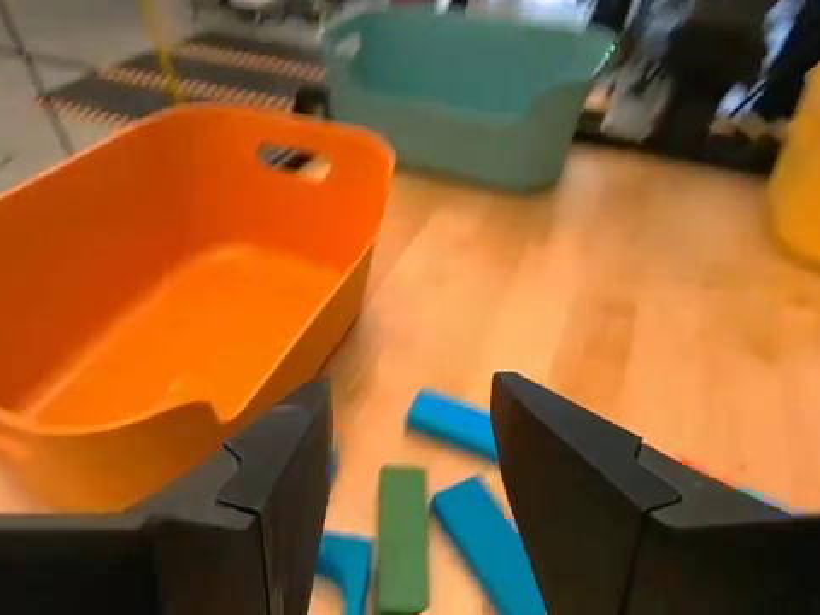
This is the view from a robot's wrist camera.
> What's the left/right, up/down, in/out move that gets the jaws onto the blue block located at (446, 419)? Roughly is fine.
Right 4 centimeters; down 11 centimeters; forward 19 centimeters.
